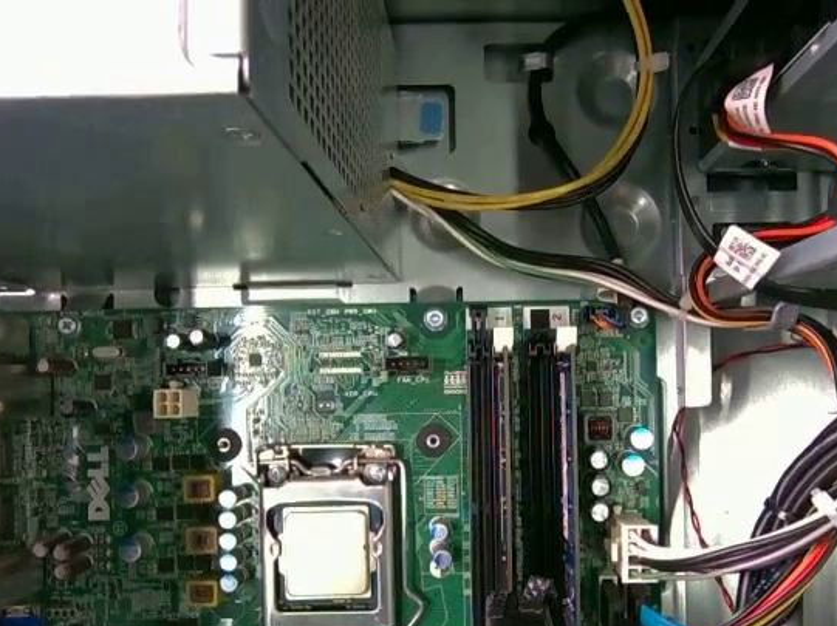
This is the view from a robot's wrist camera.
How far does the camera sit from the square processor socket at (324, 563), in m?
About 0.214m
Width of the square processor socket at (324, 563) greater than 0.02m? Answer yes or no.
Yes
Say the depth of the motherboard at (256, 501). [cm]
About 21.8cm
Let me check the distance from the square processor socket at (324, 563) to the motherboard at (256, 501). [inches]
About 1.3in
